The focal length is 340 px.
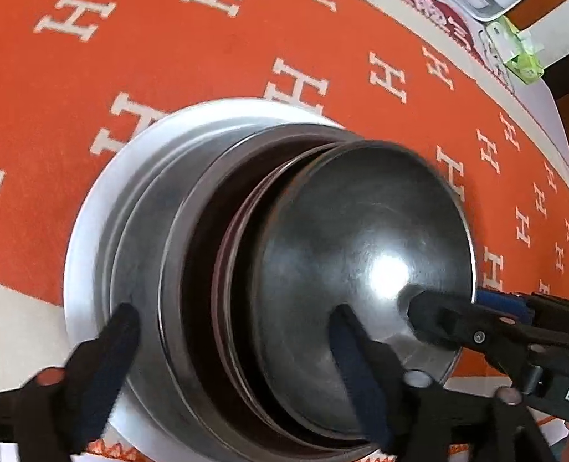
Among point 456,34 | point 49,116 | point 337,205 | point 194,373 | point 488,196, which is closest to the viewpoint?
point 194,373

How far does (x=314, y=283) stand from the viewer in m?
0.122

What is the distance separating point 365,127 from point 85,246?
223 mm

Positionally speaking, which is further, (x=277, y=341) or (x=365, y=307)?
(x=365, y=307)

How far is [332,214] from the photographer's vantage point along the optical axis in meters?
0.124

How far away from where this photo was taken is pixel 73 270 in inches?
5.26

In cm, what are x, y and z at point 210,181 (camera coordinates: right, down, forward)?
(-2.6, -1.8, 11.9)

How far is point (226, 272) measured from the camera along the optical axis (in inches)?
4.07

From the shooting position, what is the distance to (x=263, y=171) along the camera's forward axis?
4.94 inches

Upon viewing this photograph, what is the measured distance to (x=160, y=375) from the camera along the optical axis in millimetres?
132

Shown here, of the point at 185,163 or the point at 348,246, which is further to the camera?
the point at 185,163

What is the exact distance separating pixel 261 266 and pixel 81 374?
5.9cm

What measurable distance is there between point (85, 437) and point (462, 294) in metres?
0.156

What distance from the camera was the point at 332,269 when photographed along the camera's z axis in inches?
4.99

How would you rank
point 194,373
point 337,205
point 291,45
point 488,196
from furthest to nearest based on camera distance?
1. point 488,196
2. point 291,45
3. point 337,205
4. point 194,373

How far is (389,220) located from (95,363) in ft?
0.388

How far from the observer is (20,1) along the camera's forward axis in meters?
0.153

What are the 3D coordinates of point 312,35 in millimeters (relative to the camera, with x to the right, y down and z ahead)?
(31, -171, 265)

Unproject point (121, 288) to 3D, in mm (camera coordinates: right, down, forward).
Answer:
(-66, 24, 127)

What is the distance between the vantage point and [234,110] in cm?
19.1

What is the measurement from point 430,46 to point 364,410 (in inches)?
17.22

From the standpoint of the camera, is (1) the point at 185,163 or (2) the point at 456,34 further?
(2) the point at 456,34

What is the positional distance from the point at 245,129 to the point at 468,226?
0.133 m
